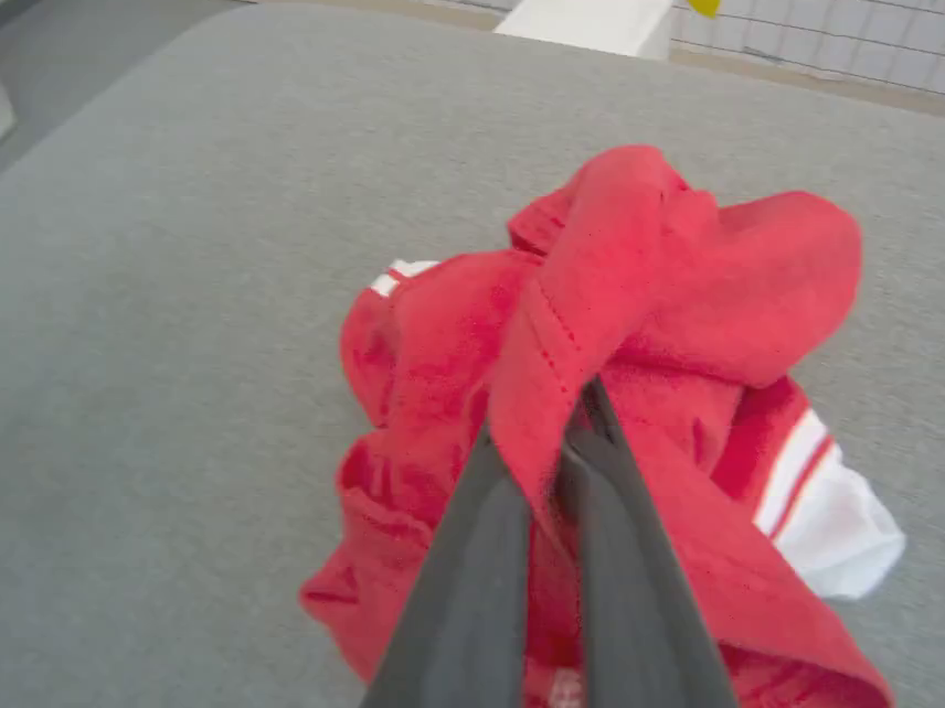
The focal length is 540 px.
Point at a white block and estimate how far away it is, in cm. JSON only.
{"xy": [605, 20], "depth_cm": 78.0}
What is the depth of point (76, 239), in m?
0.32
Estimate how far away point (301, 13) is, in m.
0.47
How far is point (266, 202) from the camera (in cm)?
30.5
